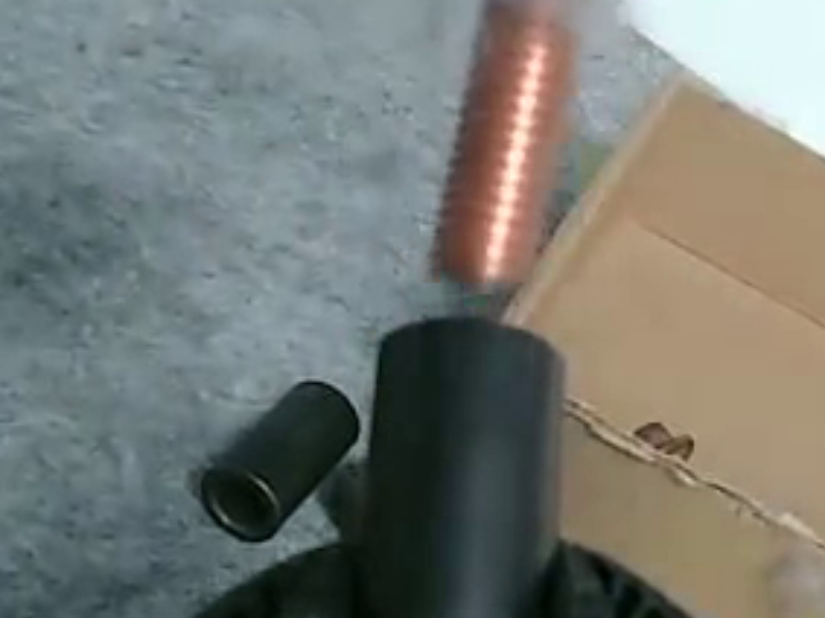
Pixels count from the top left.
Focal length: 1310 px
Input: Is the spare black sleeve located at <278, 462> more than 40 millimetres in width? Return a boolean.
Output: False
Input: What's the overall length of the spare black sleeve located at <278, 462>? No need to be exact. Say it as you would aloud.
Output: Thirty-seven millimetres
Input: Need to know the nearer one: the spare black sleeve located at <278, 462> or the short black cylindrical sleeve located at <464, 508>.
Output: The short black cylindrical sleeve
